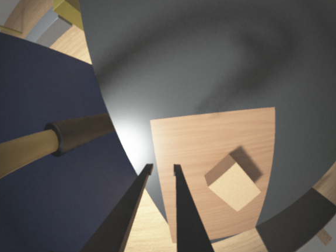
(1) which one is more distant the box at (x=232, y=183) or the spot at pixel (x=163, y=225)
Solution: The spot at pixel (x=163, y=225) is the more distant one.
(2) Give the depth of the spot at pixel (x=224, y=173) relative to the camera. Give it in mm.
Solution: Somewhere near 203 mm.
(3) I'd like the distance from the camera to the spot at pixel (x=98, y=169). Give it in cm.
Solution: The depth is 57.5 cm.
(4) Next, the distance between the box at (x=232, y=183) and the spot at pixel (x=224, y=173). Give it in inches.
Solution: Approximately 1.1 in.
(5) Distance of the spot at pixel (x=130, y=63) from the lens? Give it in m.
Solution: About 0.228 m from the camera.
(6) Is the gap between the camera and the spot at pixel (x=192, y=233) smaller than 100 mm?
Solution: Yep
